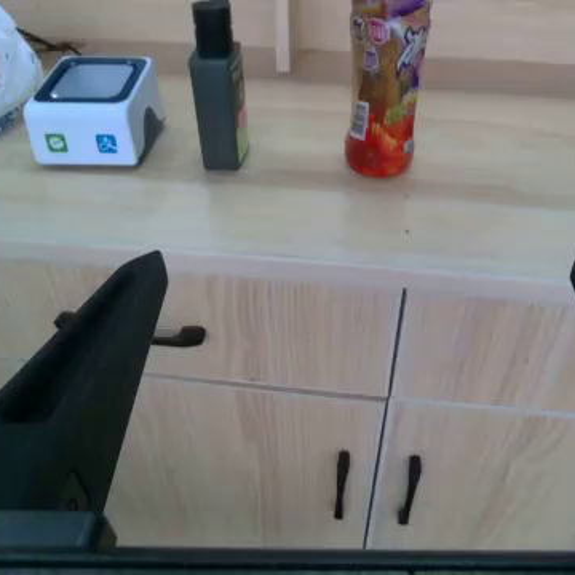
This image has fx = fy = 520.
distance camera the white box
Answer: 45.7 cm
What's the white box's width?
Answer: 12.8 cm
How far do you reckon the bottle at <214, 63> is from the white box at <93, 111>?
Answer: 12.2 cm
